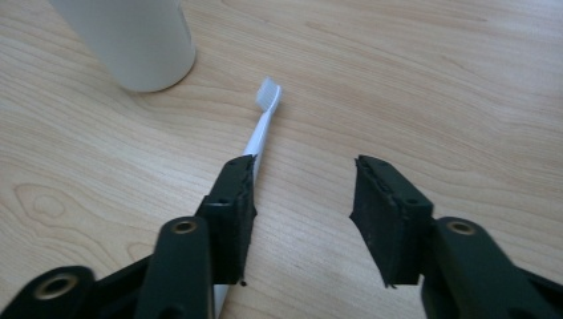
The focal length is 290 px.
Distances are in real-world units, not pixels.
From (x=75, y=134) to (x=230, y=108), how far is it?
0.382 feet

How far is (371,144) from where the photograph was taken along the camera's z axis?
19.1cm

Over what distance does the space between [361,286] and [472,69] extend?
18.1 centimetres

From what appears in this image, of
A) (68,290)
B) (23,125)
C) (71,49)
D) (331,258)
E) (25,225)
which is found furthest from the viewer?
(71,49)

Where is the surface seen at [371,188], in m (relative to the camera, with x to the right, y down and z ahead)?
(0.028, 0.009, 0.088)

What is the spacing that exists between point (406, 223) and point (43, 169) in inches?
9.22

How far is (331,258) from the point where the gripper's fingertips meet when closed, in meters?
0.07

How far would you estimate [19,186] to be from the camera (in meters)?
0.19

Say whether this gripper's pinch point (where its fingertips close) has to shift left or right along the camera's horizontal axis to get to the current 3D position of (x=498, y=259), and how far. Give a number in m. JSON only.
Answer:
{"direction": "right", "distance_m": 0.035}

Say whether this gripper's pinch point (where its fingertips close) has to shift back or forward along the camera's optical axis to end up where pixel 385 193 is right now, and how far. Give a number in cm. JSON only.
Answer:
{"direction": "back", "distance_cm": 3.2}

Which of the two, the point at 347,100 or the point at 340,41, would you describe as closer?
the point at 347,100

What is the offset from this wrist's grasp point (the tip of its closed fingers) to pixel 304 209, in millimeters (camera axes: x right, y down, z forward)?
(5, 23, 61)

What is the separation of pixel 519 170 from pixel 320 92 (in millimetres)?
136

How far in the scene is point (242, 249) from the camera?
0.08 meters

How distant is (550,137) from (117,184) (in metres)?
0.28

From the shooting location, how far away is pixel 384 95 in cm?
21.0

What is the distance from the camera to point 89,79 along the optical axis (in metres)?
0.24

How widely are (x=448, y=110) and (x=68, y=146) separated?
0.889 ft

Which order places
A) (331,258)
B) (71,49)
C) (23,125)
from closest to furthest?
(331,258), (23,125), (71,49)

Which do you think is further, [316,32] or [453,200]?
[316,32]

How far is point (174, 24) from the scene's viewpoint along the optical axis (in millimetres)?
197

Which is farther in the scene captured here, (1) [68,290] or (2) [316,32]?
(2) [316,32]

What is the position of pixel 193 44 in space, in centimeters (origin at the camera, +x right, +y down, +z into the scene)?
(-7.0, -9.1, 22.8)

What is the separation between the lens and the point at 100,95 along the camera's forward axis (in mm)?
229

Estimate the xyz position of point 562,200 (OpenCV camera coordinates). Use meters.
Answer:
(0.162, 0.024, 0.166)

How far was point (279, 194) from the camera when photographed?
0.585ft

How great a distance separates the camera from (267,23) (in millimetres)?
257
